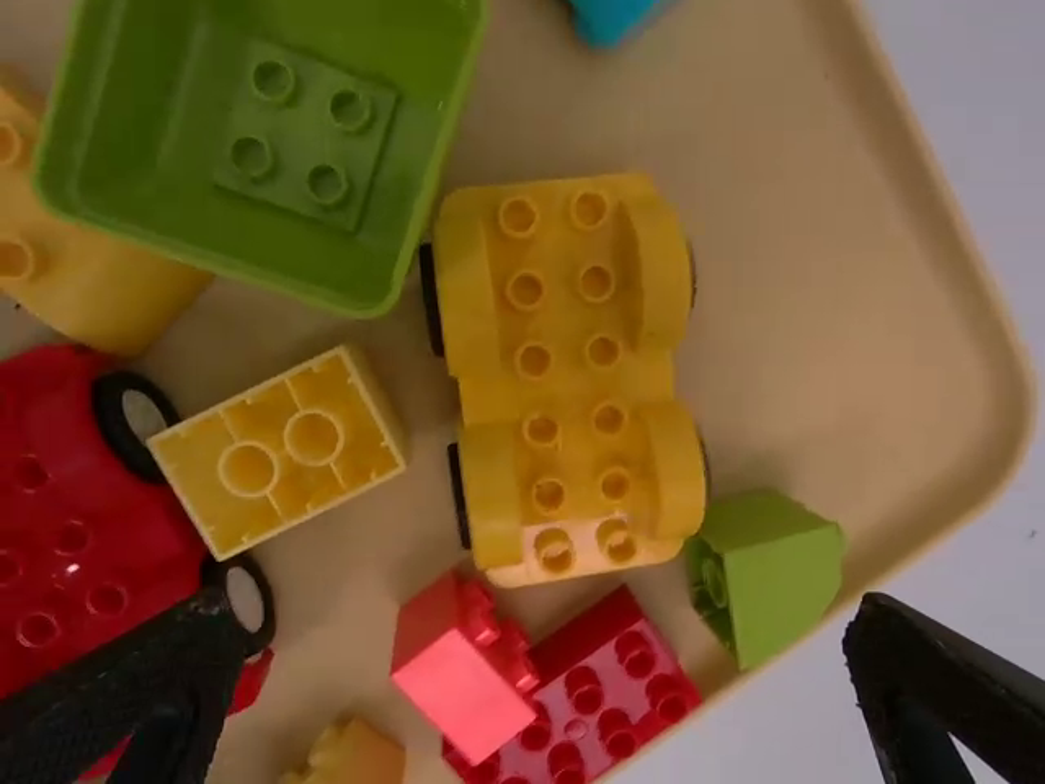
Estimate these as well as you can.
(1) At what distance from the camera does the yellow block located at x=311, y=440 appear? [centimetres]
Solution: The yellow block located at x=311, y=440 sits about 14.7 cm away.
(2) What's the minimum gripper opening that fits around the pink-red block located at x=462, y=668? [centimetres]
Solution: About 4.3 cm.
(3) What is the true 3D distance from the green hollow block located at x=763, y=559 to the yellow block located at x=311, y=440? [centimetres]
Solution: Somewhere around 11.2 cm.
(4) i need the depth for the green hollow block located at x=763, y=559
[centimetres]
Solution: Its depth is about 15.6 cm.
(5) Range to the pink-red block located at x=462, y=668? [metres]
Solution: Maybe 0.148 m.
